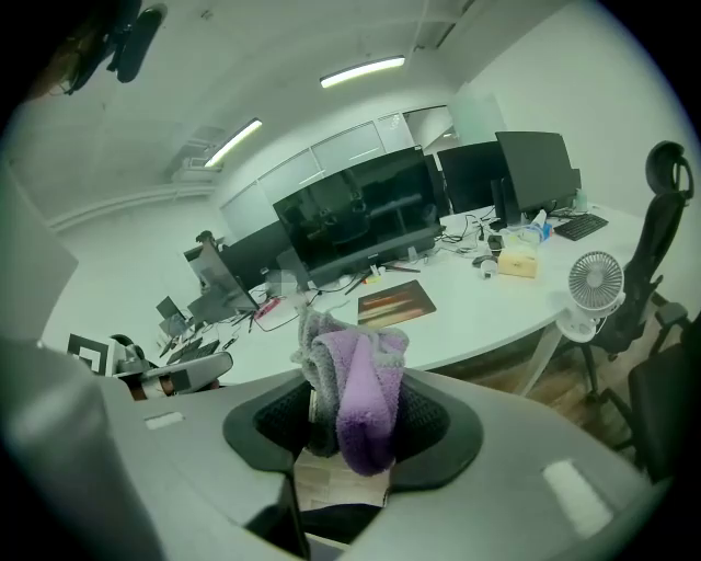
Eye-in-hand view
How far is the crumpled purple cloth at 363,384 from where the picture was taken?
Answer: ~75 millimeters.
what is distance between the crumpled purple cloth at 363,384 and pixel 274,380
Answer: ~47 millimeters.
What's the depth to pixel 262,224?
Answer: ~3145 millimeters.
Is pixel 274,380 more remote from the camera than pixel 412,193?
Answer: No.
